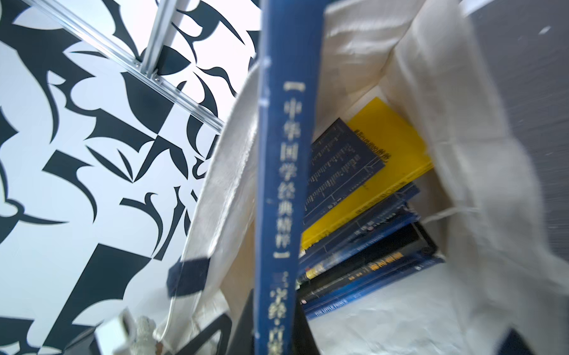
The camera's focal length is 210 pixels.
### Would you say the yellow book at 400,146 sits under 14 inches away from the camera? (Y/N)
Y

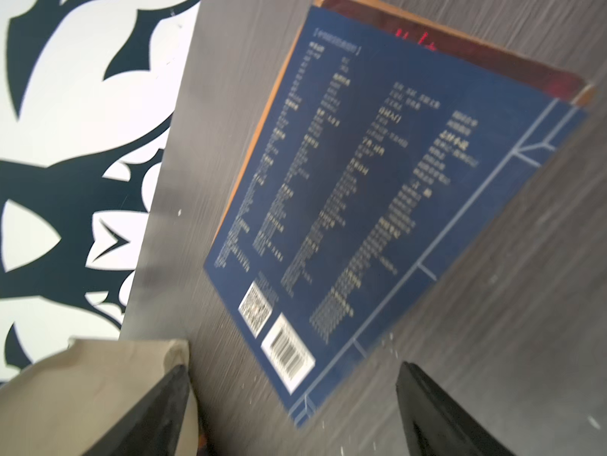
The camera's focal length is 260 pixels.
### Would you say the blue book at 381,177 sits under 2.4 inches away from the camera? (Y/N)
N

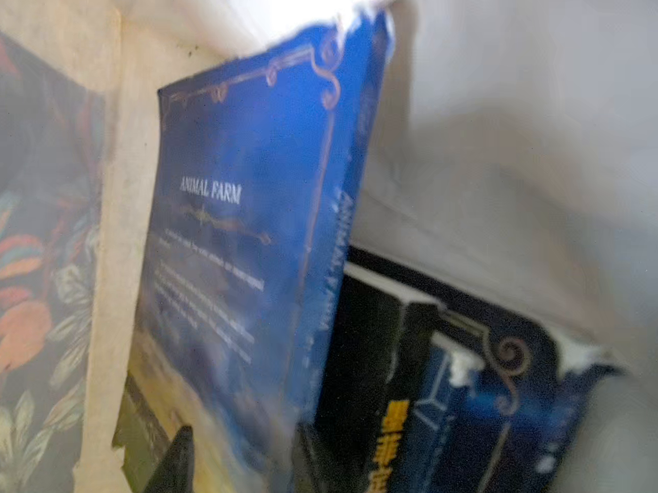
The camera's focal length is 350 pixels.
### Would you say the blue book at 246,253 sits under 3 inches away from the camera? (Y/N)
N

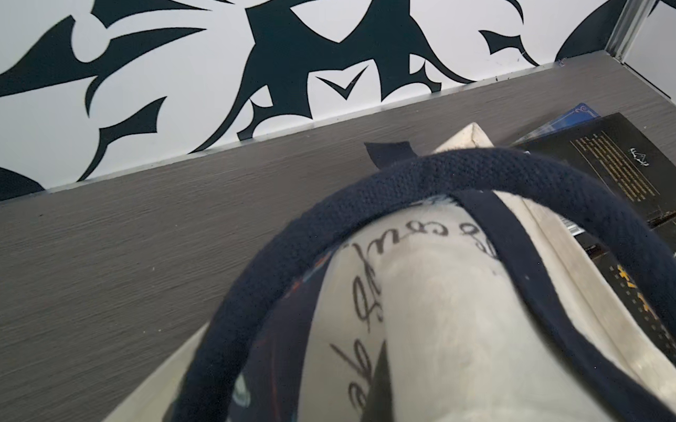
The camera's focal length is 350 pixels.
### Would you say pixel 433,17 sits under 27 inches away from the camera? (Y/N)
Y

